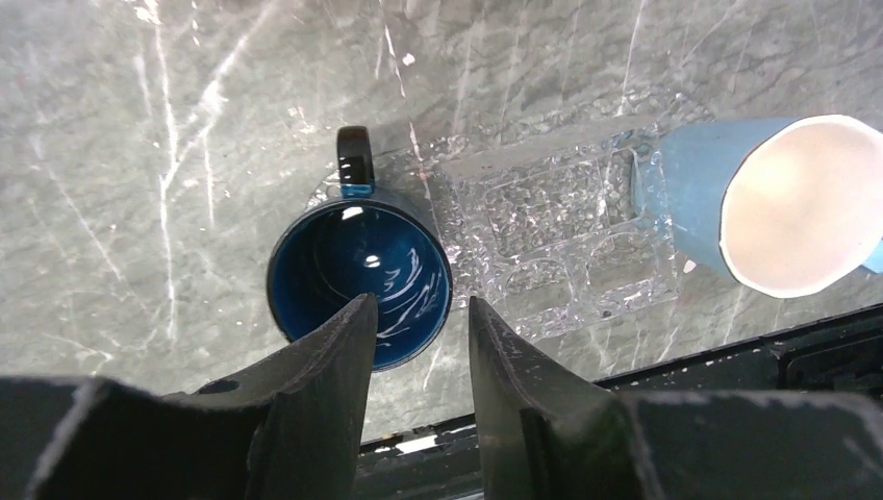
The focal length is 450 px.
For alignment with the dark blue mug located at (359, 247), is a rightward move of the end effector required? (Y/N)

N

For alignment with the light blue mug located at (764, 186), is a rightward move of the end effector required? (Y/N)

Y

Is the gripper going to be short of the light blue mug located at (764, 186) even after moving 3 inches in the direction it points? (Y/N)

Y

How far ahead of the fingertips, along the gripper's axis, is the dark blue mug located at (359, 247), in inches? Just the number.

4.1

